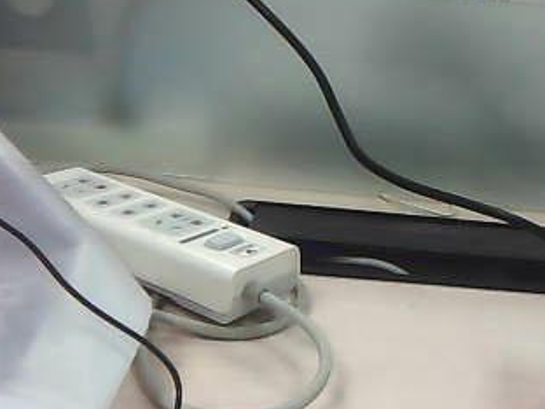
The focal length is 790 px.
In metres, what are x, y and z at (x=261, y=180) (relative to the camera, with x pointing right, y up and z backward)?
(-0.009, 0.019, -0.657)

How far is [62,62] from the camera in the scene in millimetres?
631

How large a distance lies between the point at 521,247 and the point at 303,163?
19.2cm

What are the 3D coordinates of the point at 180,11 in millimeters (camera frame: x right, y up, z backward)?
(-65, 140, -607)

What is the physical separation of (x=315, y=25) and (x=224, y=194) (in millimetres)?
148

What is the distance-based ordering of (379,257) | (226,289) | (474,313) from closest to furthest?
(226,289) < (474,313) < (379,257)

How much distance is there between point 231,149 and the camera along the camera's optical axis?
0.65 m

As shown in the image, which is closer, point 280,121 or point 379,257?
point 379,257

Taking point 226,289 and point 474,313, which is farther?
point 474,313

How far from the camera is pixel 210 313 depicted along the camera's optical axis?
1.440 feet

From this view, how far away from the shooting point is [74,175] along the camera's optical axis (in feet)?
1.81

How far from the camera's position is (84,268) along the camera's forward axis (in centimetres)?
40.1

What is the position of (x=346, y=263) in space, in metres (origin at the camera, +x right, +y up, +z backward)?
(0.049, -0.039, -0.526)

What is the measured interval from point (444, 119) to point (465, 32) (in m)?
0.07

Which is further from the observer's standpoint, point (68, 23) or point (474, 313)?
point (68, 23)

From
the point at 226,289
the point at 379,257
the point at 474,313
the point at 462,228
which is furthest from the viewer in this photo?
the point at 462,228

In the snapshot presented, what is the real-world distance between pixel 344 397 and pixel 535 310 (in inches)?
6.38

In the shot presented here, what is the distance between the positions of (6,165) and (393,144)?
0.30m

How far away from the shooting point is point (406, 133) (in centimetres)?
62.9

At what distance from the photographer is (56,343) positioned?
0.37 meters

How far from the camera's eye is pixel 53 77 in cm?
63.7

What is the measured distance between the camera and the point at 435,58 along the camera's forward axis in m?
0.60

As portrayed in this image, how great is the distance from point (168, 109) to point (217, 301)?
0.25m
